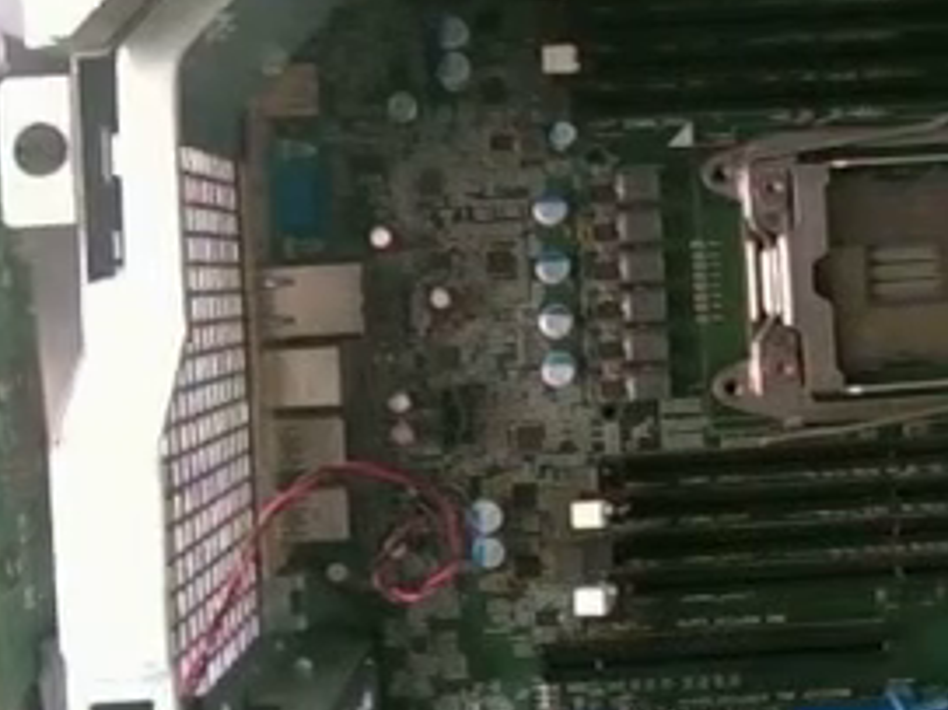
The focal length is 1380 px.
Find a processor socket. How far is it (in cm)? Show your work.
Location: (907, 246)
Edges: (890, 128), (913, 407)
Size in the image = sqrt((913 - 890)^2 + (407 - 128)^2) = 280 px
Physical size: about 7.3 cm
Depth = focal length * physical size / size in the image = 1380 * 7.3 / 280 = 36.0 cm
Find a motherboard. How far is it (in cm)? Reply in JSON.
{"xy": [816, 292], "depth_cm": 35.8}
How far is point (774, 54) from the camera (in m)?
0.36
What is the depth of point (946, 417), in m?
0.36
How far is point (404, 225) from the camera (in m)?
0.36
